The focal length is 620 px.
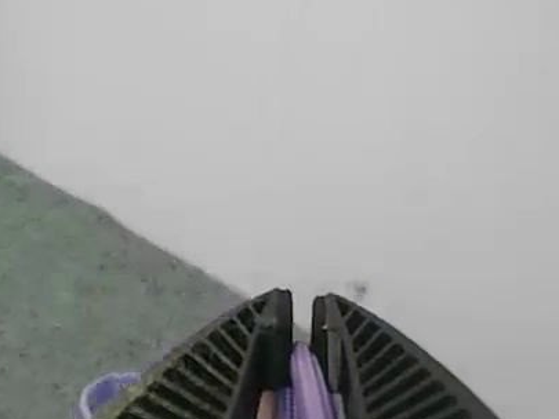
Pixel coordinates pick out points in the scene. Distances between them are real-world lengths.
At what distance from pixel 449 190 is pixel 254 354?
1.167ft

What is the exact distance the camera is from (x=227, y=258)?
1.810 feet

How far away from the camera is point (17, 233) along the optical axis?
1.761ft

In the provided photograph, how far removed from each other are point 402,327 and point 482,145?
0.170 metres

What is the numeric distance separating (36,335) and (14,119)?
8.69 inches

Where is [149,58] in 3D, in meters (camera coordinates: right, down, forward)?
(-0.102, -0.120, 0.505)

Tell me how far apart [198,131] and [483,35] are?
0.238m

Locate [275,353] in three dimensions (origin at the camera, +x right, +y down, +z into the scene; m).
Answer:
(-0.001, 0.027, 0.118)

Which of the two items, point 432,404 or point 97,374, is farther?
point 97,374

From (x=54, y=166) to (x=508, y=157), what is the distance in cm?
40.2

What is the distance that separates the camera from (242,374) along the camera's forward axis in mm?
103

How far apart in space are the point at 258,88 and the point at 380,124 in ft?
0.323

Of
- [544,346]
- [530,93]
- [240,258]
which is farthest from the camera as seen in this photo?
[240,258]

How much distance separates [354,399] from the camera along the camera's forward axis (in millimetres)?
95

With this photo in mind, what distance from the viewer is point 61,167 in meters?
0.590

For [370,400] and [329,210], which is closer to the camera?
[370,400]

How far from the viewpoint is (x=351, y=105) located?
1.471ft

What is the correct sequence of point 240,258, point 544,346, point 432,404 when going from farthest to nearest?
point 240,258 > point 544,346 > point 432,404

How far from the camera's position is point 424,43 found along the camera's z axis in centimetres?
40.9

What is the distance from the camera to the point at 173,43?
0.490m

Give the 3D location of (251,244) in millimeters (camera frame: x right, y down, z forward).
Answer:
(-23, 30, 535)

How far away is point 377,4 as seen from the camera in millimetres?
412

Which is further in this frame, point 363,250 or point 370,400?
point 363,250
